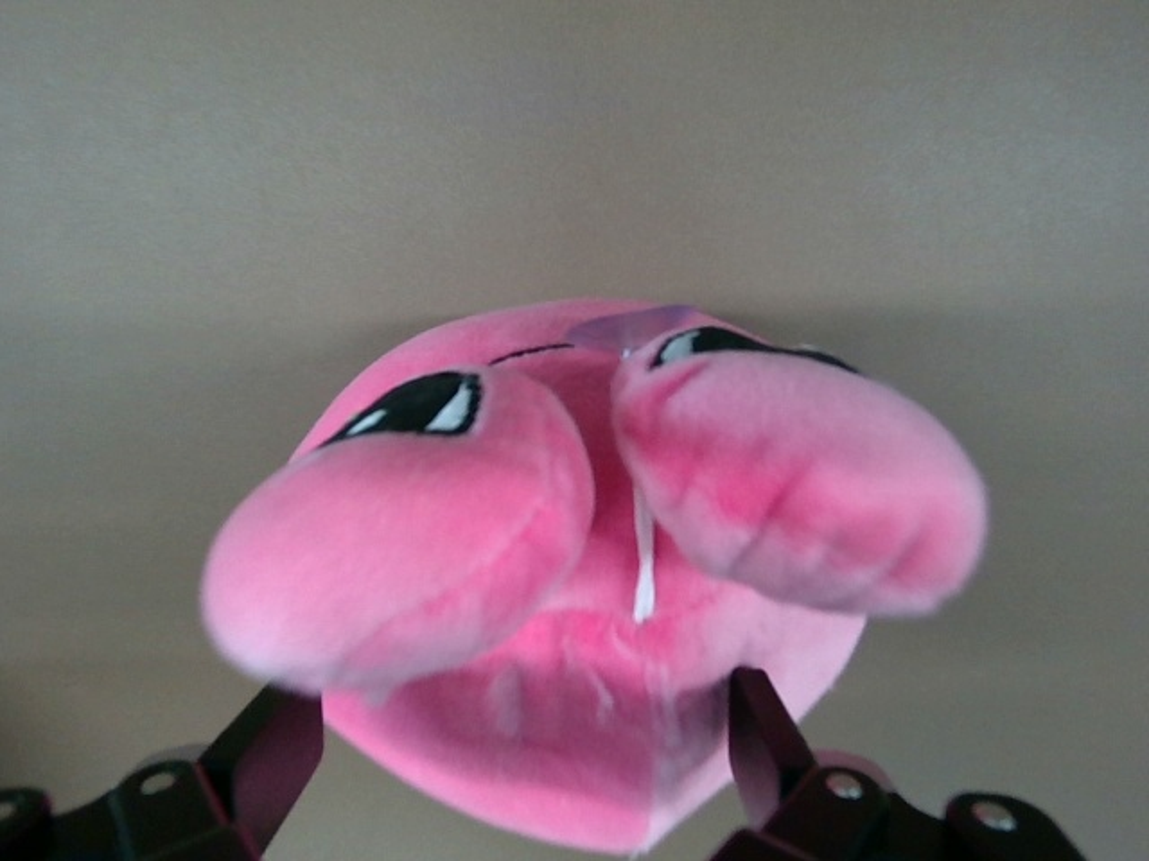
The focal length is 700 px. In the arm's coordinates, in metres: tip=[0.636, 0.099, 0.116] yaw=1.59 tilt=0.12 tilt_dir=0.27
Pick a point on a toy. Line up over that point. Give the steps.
Toy: at (564, 512)
Spot straight below the gripper: (533, 685)
Gap right in the image ≈ 0.007 m
Gap up in the image ≈ 0.059 m
Image right, in the arm's axes = (cos(yaw), sin(yaw)) = (cos(1.59), sin(1.59)) = (-0.019, 1.000)
Image up, in the arm's axes = (-sin(yaw), cos(yaw)) = (-1.000, -0.019)
Move = gap right · image right + gap up · image up = 0.007 · (-0.019, 1.000) + 0.059 · (-1.000, -0.019) = (-0.059, 0.006) m
Goal = tip + move = (0.636, 0.099) + (-0.059, 0.006) = (0.577, 0.105) m
Distance to move = √((-0.059)² + 0.006²) = 0.059 m
Lined up before the move (within 0.02 m)? 0.059 ≥ 0.02, so no
